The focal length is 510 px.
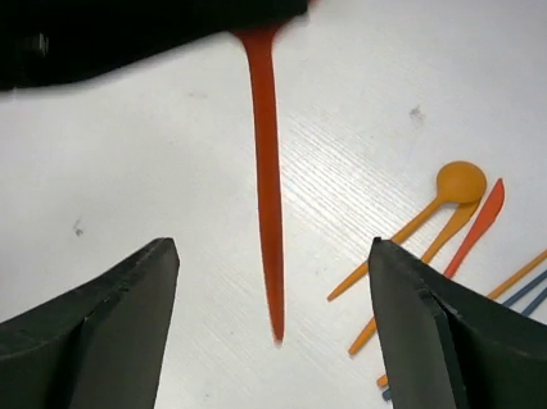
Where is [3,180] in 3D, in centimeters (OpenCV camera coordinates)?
(-30.4, -2.8, 56.3)

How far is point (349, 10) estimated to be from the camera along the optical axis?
0.54 meters

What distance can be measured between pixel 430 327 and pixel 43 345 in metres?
0.06

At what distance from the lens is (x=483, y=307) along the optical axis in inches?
3.59

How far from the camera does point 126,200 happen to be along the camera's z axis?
0.52 m

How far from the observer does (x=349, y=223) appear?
1.497ft

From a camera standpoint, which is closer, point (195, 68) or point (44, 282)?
point (44, 282)

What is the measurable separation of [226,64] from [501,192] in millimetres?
308

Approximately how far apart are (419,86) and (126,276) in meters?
0.44

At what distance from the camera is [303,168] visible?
1.592 feet

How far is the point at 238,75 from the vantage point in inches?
21.31

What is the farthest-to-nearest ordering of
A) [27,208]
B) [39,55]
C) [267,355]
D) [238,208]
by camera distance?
[27,208] → [238,208] → [267,355] → [39,55]

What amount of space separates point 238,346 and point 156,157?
8.42 inches

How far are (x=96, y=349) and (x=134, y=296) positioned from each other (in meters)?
0.02

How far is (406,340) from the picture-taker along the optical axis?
110 millimetres

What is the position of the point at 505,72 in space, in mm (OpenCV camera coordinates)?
(220, -126, 474)

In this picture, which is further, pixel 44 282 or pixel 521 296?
pixel 44 282

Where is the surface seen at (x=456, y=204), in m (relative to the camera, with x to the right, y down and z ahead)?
(0.159, 0.000, 0.442)

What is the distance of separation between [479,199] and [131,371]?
0.39 metres

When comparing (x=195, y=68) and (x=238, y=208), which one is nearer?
(x=238, y=208)

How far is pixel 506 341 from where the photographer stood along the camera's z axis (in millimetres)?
73

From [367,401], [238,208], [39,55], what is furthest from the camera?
[238,208]

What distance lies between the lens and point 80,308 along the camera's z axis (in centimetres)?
9.2
